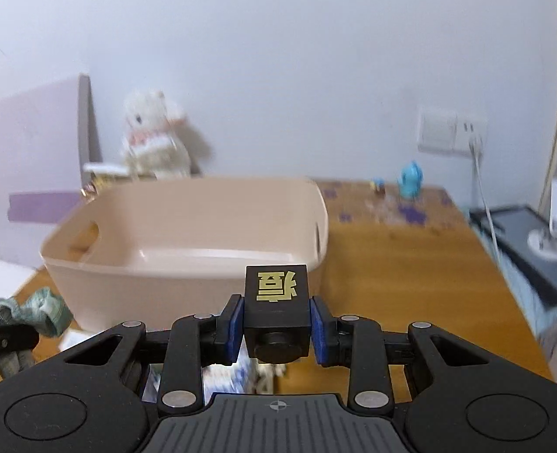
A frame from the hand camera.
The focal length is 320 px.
From the camera, how far is point [456, 56]? A rough figure will do. 556 millimeters
Given point [501, 353] and point [275, 39], return the one closer to the camera. Point [501, 353]
Which of the two, point [381, 184] or point [224, 371], is further from the camera? Point [381, 184]
Find the distance between point [20, 80] and the camera. A rough figure will do. 674 millimeters
